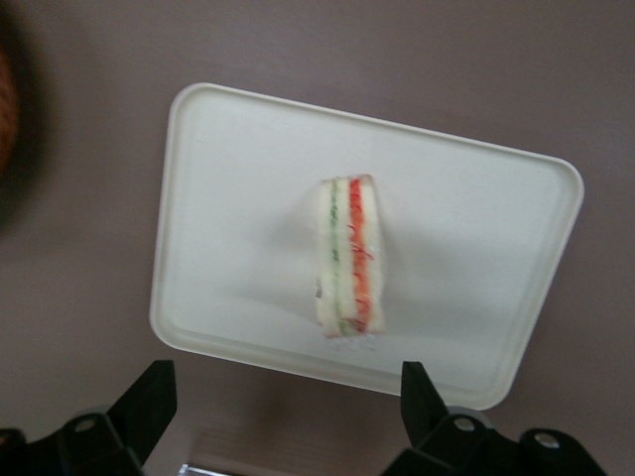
[request] Suppose the tray @ x=218, y=198 and the sandwich traded containers that were each made to measure. Which would end up with spare room, the sandwich or the tray @ x=218, y=198?
[reply] the sandwich
[request] For a close-range photo scan at the same distance, which of the sandwich or the tray @ x=218, y=198 would take more shots to cover completely?
[reply] the tray
[request] The tray @ x=218, y=198 should sit in the middle of the final image. Adding canvas is not allowed, only trimming: which side, left or right?
[reply] right
